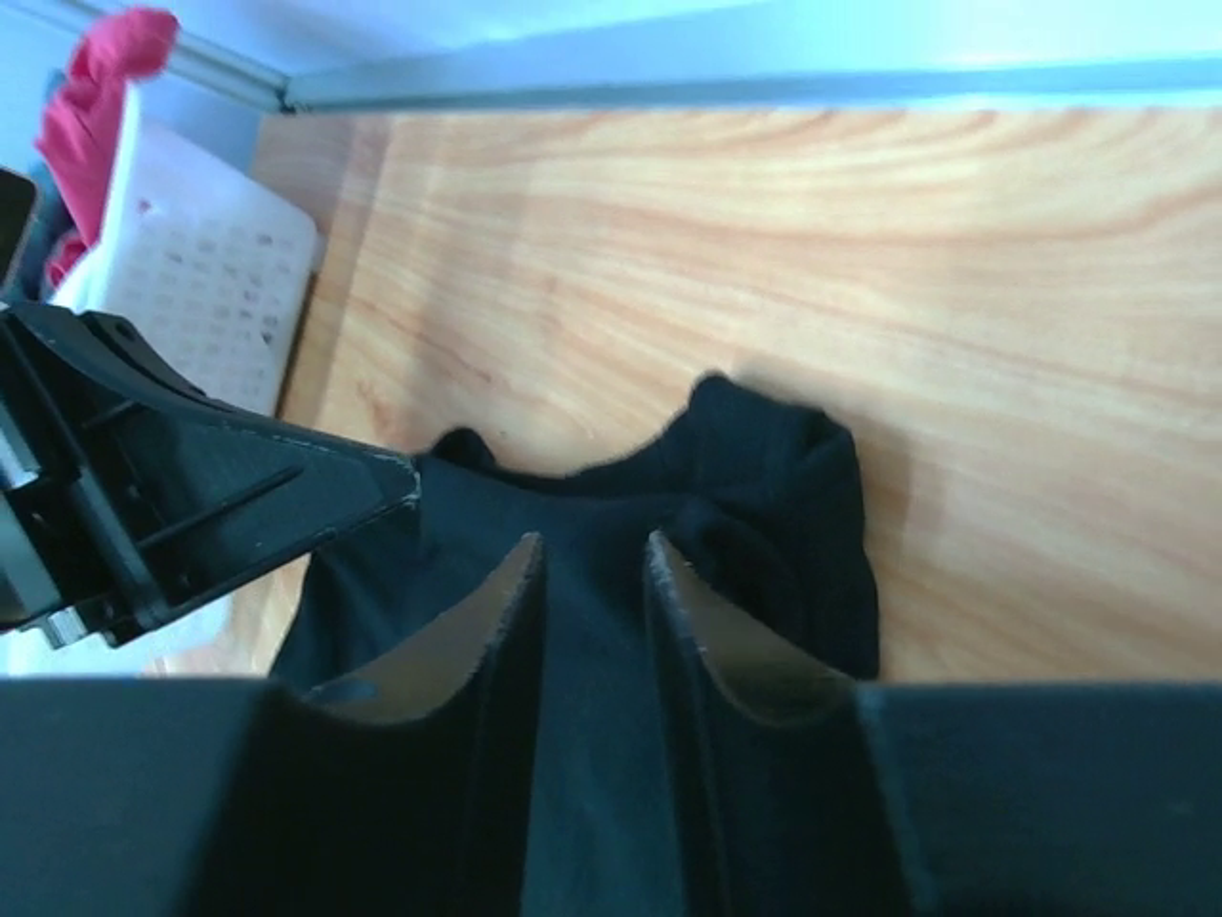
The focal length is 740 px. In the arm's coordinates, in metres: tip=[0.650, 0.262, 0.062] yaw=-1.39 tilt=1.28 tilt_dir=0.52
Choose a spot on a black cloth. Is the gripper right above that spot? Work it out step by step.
Black cloth: at (749, 482)
Spot straight below the gripper: (719, 570)
Offset right in the image ≈ 0.019 m
Offset up in the image ≈ 0.016 m
Image right, in the arm's axes = (cos(yaw), sin(yaw)) = (cos(-1.39), sin(-1.39)) = (0.180, -0.984)
Image up, in the arm's axes = (-sin(yaw), cos(yaw)) = (0.984, 0.180)
Move = offset right * image right + offset up * image up = 0.019 * (0.180, -0.984) + 0.016 * (0.984, 0.180) = (0.019, -0.016) m
Goal = tip + move = (0.650, 0.262) + (0.019, -0.016) = (0.669, 0.246) m
Distance to move = sqrt(0.019^2 + (-0.016)^2) = 0.025 m
Lined up (within 0.02 m)? 0.025 >= 0.02, so no
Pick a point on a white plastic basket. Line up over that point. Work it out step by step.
White plastic basket: at (201, 258)
Spot straight below the gripper: (719, 570)
Offset right in the image ≈ -0.270 m
Offset up in the image ≈ 0.174 m
Image right, in the arm's axes = (cos(yaw), sin(yaw)) = (cos(-1.39), sin(-1.39)) = (0.180, -0.984)
Image up, in the arm's axes = (-sin(yaw), cos(yaw)) = (0.984, 0.180)
Move = offset right * image right + offset up * image up = -0.270 * (0.180, -0.984) + 0.174 * (0.984, 0.180) = (0.123, 0.297) m
Goal = tip + move = (0.650, 0.262) + (0.123, 0.297) = (0.773, 0.559) m
Distance to move = sqrt(0.123^2 + 0.297^2) = 0.321 m
Lined up to begin with (within 0.02 m)? 0.321 >= 0.02, so no
